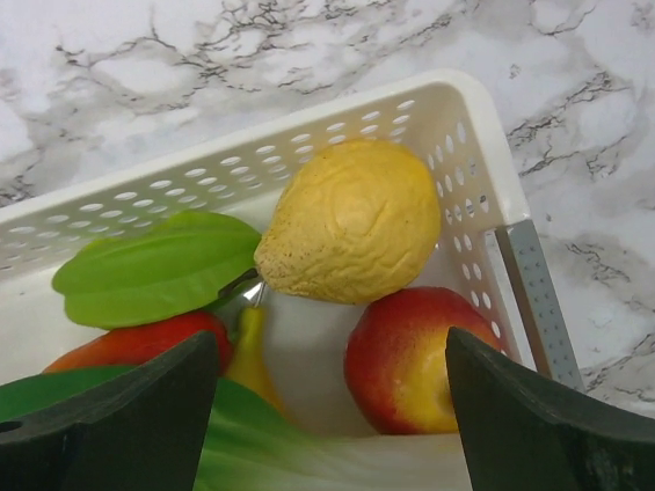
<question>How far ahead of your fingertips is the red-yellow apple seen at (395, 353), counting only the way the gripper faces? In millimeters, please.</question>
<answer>17mm.</answer>
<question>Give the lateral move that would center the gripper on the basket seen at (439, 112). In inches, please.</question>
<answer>That's 1.8in to the right.</answer>
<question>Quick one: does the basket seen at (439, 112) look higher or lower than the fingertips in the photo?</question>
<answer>The basket seen at (439, 112) is higher in the photo.</answer>
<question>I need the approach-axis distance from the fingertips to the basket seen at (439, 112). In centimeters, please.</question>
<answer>Still 9.6cm.</answer>
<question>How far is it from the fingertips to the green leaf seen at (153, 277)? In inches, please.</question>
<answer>The gap is 3.9in.</answer>
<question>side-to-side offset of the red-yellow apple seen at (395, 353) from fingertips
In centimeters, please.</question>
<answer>2.6cm to the right or so.</answer>
